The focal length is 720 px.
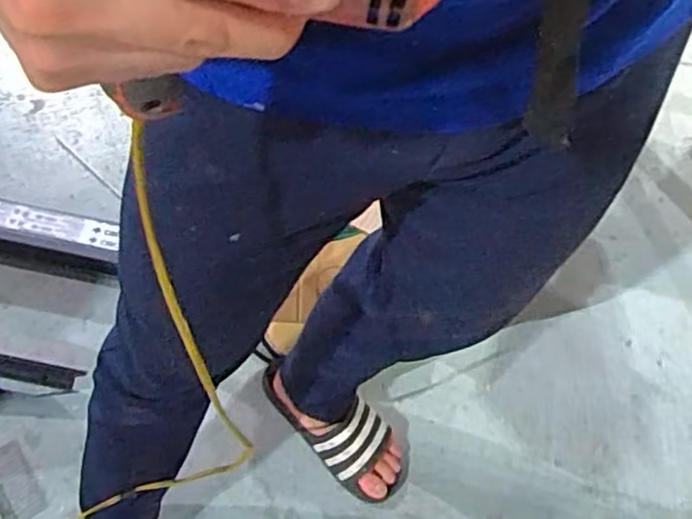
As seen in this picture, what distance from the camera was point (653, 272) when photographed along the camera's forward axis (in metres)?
1.40

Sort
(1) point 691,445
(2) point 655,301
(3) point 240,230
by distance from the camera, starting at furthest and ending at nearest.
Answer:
(2) point 655,301
(1) point 691,445
(3) point 240,230

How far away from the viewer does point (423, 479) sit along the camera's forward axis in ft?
3.64

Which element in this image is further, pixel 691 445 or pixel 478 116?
pixel 691 445

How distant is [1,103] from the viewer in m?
1.49

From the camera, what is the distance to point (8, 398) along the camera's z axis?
114.8cm

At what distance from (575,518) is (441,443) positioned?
0.21m

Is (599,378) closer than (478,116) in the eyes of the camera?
No

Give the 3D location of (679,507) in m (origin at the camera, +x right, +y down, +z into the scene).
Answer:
(0.494, 0.372, 1.133)

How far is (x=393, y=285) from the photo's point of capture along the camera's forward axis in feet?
2.36

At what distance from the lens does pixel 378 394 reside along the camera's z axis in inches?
46.55

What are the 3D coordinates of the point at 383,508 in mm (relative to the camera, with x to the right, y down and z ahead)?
(53, 370, 1075)

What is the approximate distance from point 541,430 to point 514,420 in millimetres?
43

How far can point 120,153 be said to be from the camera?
144.1 centimetres

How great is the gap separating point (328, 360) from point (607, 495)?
20.32 inches

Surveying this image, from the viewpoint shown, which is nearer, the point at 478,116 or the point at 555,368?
the point at 478,116

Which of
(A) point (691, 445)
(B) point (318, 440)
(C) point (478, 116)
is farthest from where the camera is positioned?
(A) point (691, 445)

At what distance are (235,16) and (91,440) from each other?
2.324ft

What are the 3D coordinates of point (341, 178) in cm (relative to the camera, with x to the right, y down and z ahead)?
(-0.4, -5.4, 48.7)

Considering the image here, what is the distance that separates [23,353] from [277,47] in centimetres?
107.7

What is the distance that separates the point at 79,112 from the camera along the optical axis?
4.988 ft

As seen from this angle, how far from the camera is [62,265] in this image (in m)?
1.19

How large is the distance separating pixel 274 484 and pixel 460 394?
339 mm
